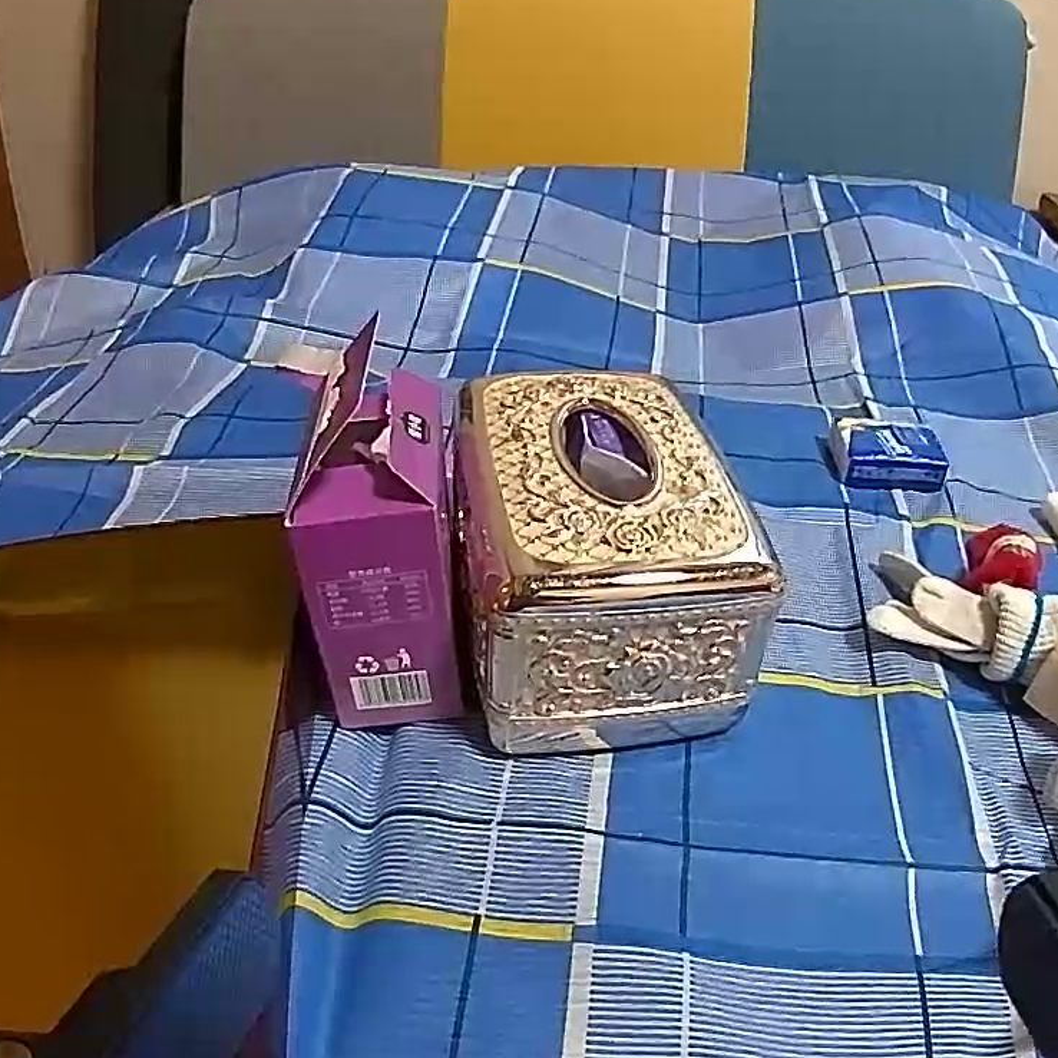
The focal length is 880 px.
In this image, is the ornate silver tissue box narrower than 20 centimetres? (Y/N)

Y

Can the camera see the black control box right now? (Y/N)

N

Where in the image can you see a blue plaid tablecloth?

[728, 833]

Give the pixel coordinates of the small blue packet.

[889, 453]

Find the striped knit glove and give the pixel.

[1004, 612]

